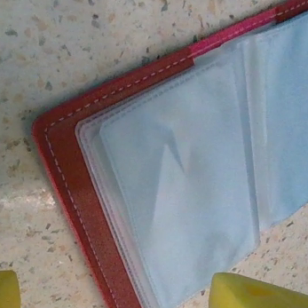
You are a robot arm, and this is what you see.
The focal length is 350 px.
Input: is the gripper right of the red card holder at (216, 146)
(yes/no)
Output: no
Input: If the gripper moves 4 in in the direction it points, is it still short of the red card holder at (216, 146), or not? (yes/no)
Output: no
